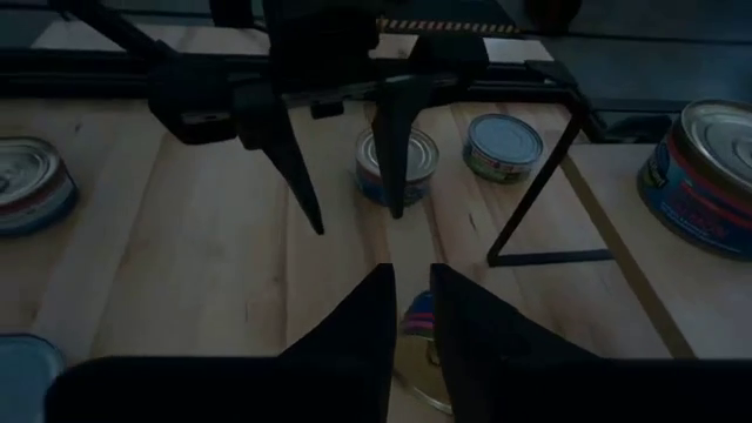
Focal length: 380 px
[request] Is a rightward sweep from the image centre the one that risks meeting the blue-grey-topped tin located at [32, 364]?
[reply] no
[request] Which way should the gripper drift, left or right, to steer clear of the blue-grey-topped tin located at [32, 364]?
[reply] right
